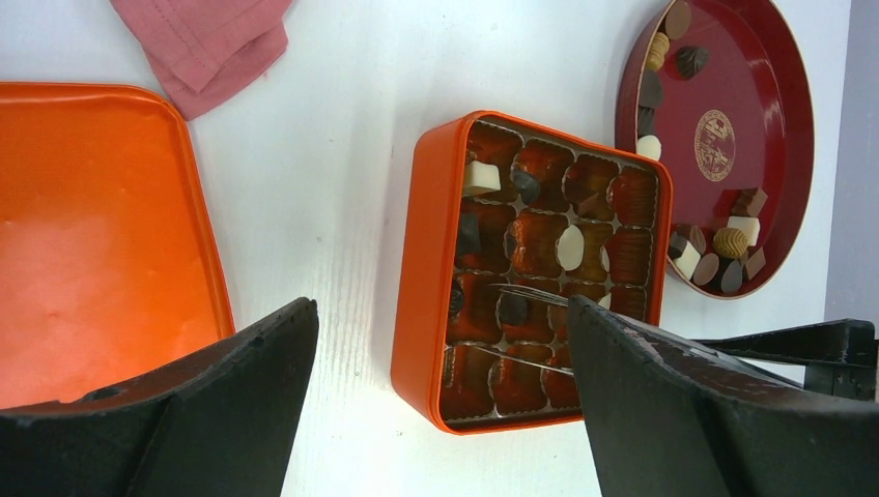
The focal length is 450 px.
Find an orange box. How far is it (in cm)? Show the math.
Position in the image: (477, 392)
Edge pixels: (516, 428), (548, 128)
Size in the image = sqrt((548 - 516)^2 + (428 - 128)^2) = 302 px
True size: about 18.5 cm
Depth = focal length * true size / size in the image = 450 * 18.5 / 302 = 27.6 cm
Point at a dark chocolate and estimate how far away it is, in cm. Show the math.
Position in the image: (468, 245)
Edge pixels: (468, 212), (468, 254)
Size in the image = 254 - 212 = 42 px
True size: about 2.6 cm
Depth = focal length * true size / size in the image = 450 * 2.6 / 42 = 27.9 cm
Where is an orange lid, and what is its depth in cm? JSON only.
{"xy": [114, 300], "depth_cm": 21.3}
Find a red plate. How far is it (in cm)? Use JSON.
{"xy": [742, 97], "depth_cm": 46.5}
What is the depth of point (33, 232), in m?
0.20
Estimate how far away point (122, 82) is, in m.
0.21
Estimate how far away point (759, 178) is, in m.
0.49
